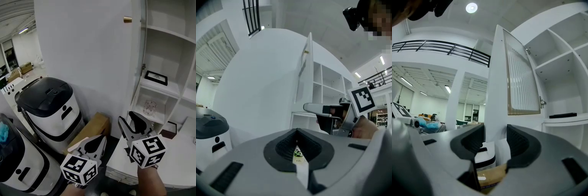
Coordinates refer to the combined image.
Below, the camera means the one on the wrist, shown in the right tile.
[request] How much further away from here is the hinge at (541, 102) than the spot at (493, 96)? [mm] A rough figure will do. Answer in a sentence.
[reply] The distance from the camera to the hinge at (541, 102) exceeds that to the spot at (493, 96) by 114 millimeters.
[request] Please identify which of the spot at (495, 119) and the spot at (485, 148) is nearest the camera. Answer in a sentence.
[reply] From the camera's viewpoint, the closer of the spot at (495, 119) and the spot at (485, 148) is the spot at (495, 119).
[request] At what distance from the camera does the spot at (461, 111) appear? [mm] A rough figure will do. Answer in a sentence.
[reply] From the viewpoint of this photo, the spot at (461, 111) is 5553 millimeters away.
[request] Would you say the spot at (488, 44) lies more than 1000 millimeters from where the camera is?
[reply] yes
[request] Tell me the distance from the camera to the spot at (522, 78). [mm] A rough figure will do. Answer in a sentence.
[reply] The z-distance from the camera to the spot at (522, 78) is 155 millimeters.
